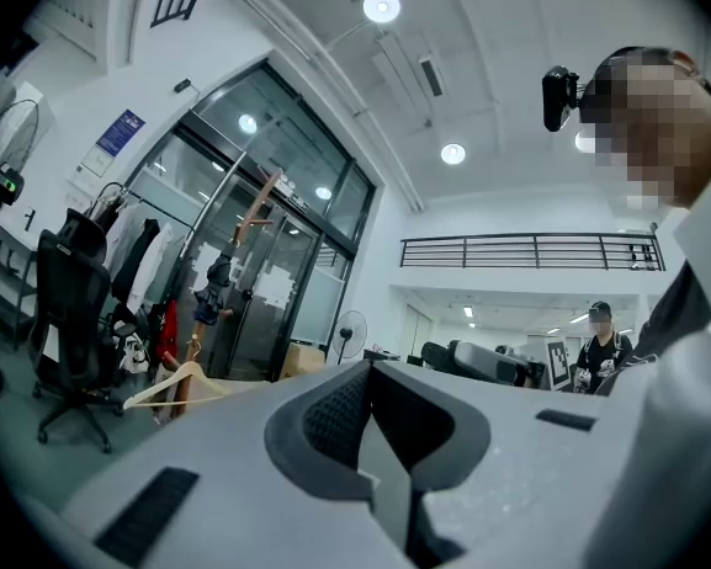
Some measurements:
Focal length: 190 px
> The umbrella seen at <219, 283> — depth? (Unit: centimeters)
Maybe 53.0 cm.
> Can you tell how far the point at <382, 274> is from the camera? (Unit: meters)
About 3.990 m.
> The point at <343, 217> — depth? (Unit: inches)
Maybe 138.1 in.
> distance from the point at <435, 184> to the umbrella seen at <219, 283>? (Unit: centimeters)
About 526.0 cm, straight-line.
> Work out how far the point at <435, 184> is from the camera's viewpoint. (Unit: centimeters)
About 427.5 cm.
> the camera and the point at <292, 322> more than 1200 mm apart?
Yes.
